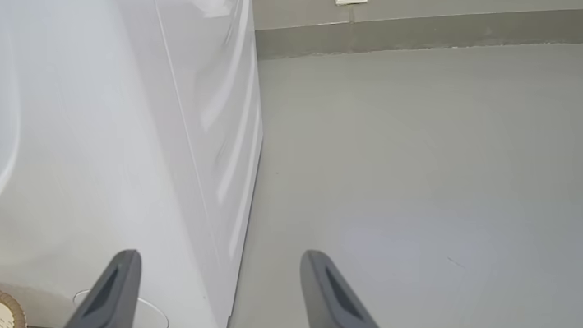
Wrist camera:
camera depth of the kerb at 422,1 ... 97 centimeters
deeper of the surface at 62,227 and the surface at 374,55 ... the surface at 374,55
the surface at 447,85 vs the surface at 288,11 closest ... the surface at 447,85
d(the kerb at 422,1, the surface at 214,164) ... 77 centimeters
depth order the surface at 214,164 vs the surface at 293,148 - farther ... the surface at 293,148
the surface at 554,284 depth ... 49 centimeters
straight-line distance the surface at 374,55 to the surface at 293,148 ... 34 centimeters
